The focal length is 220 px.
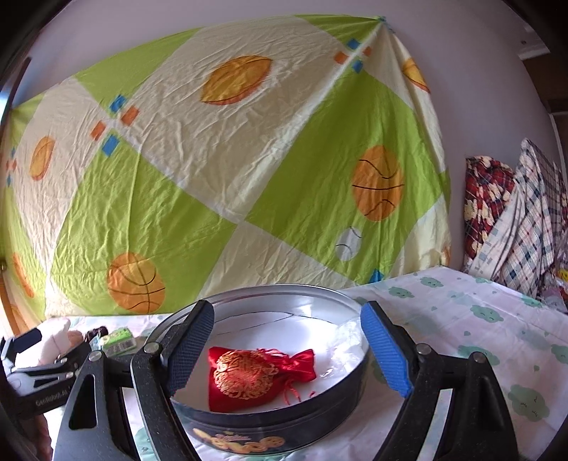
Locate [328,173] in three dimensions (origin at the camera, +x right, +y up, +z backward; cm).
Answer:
(8.5, 14.3, -41.9)

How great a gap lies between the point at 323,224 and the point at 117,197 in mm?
422

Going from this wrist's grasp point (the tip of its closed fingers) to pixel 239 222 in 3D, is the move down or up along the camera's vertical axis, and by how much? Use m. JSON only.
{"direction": "up", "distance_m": 0.076}

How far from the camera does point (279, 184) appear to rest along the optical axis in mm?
393

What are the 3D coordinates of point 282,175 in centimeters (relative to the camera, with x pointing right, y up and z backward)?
(-0.7, 12.7, -38.9)

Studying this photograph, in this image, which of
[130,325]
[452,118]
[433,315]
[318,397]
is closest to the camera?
[318,397]

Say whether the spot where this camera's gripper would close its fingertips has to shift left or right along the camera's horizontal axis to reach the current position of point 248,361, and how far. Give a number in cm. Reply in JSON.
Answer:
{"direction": "left", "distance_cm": 4.1}

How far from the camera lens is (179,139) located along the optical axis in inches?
13.10

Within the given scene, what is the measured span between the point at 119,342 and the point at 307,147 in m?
0.496

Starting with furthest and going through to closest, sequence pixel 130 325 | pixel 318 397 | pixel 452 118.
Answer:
pixel 452 118 → pixel 130 325 → pixel 318 397

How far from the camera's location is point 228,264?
41.6cm

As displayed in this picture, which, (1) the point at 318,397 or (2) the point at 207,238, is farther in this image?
(2) the point at 207,238

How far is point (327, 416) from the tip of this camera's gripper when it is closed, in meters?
0.106

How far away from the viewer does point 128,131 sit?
12.03 inches

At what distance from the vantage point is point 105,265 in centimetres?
34.1

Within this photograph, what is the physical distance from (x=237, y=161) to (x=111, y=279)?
0.363 meters

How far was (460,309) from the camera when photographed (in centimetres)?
27.2

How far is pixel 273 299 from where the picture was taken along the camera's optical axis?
367 mm

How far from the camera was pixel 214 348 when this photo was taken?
0.223 metres

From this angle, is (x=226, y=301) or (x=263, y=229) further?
(x=263, y=229)

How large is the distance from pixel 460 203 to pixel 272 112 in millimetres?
578

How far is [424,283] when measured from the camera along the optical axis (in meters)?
0.408

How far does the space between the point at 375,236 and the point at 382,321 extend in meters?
0.391

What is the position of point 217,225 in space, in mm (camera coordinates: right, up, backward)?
(-125, 34, -382)

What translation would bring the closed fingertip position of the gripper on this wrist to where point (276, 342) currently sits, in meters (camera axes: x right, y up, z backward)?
(-0.015, -0.108, -0.169)

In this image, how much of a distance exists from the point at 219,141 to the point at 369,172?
305mm

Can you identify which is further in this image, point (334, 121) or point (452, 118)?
point (452, 118)
